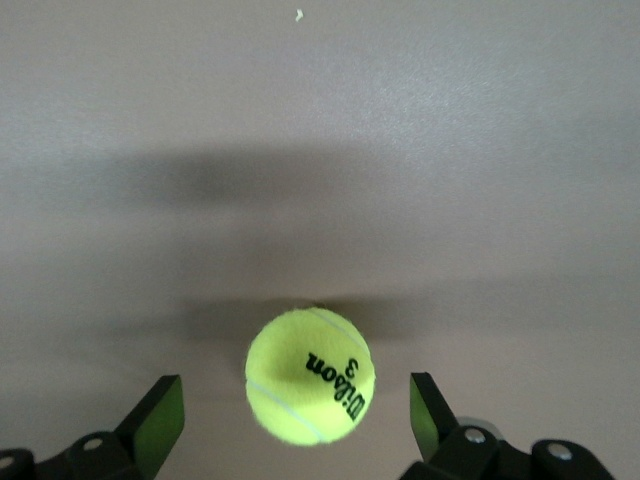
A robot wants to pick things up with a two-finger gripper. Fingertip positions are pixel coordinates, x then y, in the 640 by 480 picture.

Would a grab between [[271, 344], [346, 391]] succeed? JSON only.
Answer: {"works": false, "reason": "too_narrow"}

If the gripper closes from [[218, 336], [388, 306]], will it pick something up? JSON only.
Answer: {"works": false, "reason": "slips"}

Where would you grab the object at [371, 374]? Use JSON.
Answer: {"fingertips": [[229, 358], [394, 373]]}

